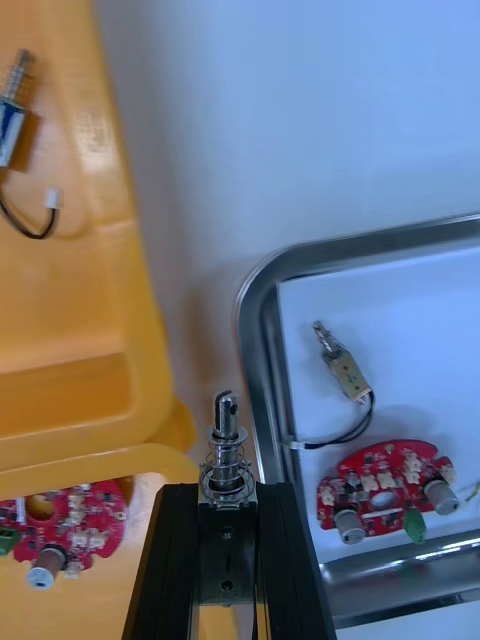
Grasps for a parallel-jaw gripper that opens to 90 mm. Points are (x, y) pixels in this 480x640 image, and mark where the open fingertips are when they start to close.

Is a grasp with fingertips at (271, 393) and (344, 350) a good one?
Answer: No

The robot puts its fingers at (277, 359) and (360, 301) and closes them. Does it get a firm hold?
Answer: No

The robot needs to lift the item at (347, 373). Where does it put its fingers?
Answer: [[313, 380], [367, 348]]

